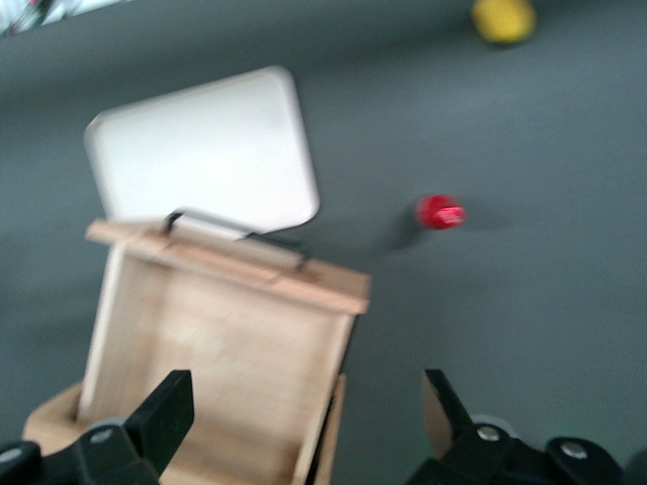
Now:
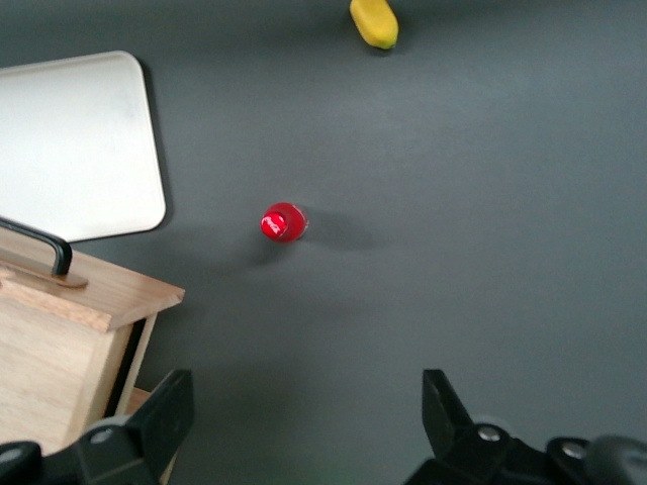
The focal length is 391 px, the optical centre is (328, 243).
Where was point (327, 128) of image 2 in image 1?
[456, 122]
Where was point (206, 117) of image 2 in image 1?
[345, 121]
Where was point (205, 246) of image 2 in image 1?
[349, 235]
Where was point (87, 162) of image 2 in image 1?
[242, 168]
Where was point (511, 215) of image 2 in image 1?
[635, 191]
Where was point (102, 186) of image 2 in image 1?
[257, 188]
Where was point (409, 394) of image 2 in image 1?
[538, 357]
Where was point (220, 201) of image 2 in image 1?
[361, 195]
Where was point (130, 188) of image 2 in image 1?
[281, 188]
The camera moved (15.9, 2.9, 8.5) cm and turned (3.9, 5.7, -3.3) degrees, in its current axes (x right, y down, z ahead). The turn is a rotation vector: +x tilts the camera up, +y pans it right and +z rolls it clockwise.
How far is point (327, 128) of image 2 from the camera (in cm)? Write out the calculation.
Match in image 1: (456, 122)
Lens distortion: small
With the camera's turn undone = (456, 122) rotated by (-3.9, -5.7, 3.3) degrees = (418, 160)
Disparity in x = 418 - 327 = 91 px
Pixels from centre = 418 - 328 = 90 px
Depth = (focal length * move right - pixels from centre * move ahead) / disparity = (391 * 15.9 - 90 * 8.5) / 91 = (6216.9 - 765) / 91 = 5451.9 / 91 = 59.9 cm
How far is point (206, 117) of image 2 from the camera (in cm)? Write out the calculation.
Match in image 1: (345, 121)
Lens distortion: small
With the camera's turn undone = (345, 121) rotated by (-3.9, -5.7, 3.3) degrees = (312, 150)
Disparity in x = 312 - 206 = 106 px
Pixels from centre = 312 - 328 = -16 px
Depth = (focal length * move right - pixels from centre * move ahead) / disparity = (391 * 15.9 - (-16) * 8.5) / 106 = (6216.9 - (-136)) / 106 = 6352.9 / 106 = 59.9 cm
